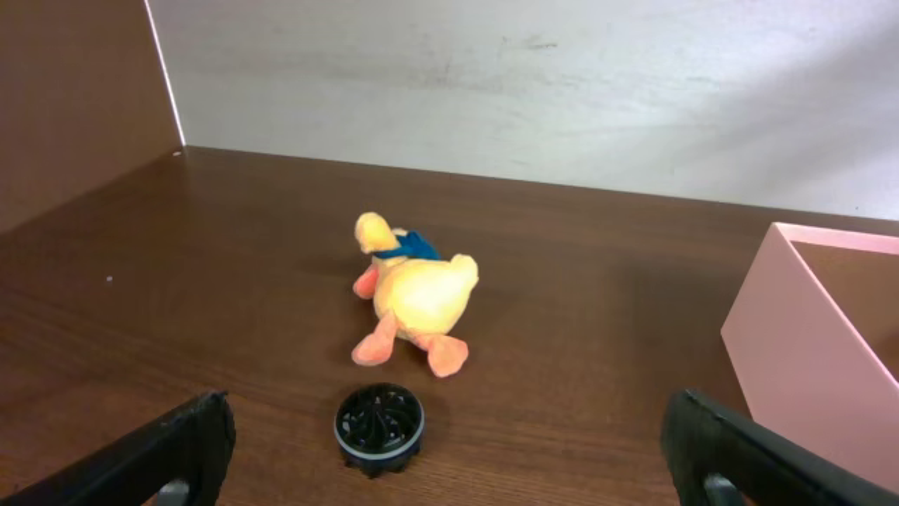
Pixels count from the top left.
1. The duck located at 416,286: still ahead of the fingertips after they advance 5.5 inches in the direction they face?
Yes
2. sideways move needed to align with the duck located at 416,286?
Left by 1 inch
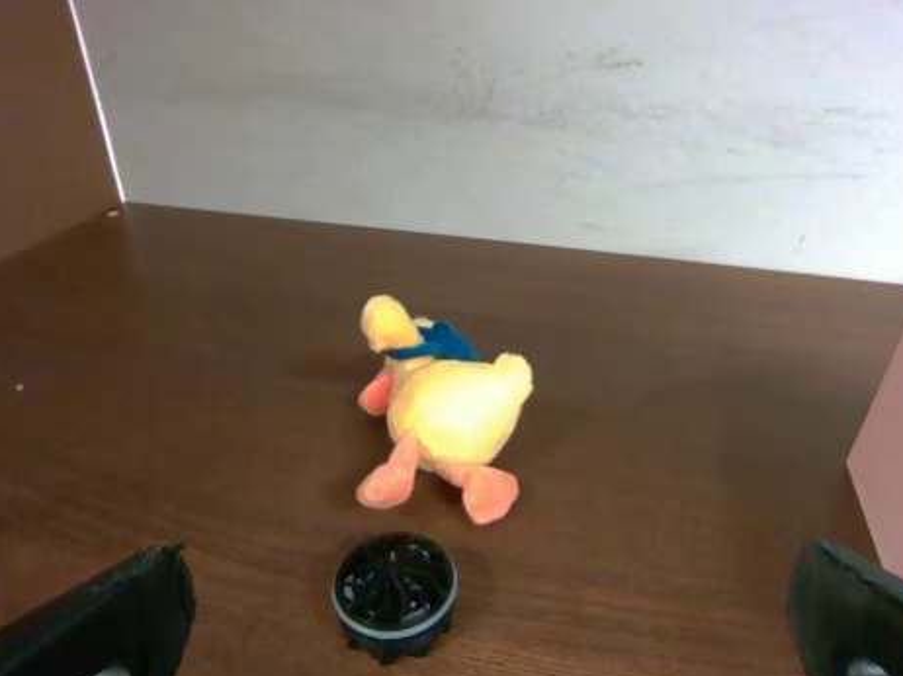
3. The yellow plush duck located at 446,397: still ahead of the fingertips after they advance 4 inches in the direction they face?
Yes
4. sideways move needed to align with the yellow plush duck located at 446,397?
Left by 1 inch
